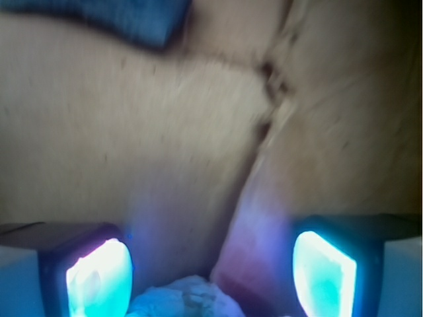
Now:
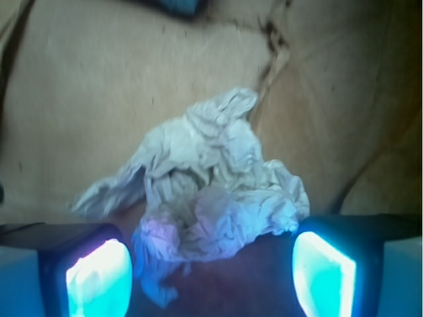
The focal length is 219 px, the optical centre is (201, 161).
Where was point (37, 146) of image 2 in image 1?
out of view
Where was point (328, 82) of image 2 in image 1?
[341, 138]
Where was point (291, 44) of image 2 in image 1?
[296, 90]
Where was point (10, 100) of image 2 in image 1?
out of view
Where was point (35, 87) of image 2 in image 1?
out of view
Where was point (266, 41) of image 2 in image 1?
[263, 84]
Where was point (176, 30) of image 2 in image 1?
[141, 64]
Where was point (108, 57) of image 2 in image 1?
[44, 99]
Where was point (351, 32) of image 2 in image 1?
[369, 73]
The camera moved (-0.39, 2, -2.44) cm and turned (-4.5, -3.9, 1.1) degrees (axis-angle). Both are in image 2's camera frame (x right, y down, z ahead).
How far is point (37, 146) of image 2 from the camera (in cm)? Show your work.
In image 1: out of view, so can't triangulate
Estimated depth ~ 8.6 cm
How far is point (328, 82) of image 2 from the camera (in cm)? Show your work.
In image 1: (341, 138)
Lens distortion: too large to triangulate
Estimated depth ~ 9.2 cm
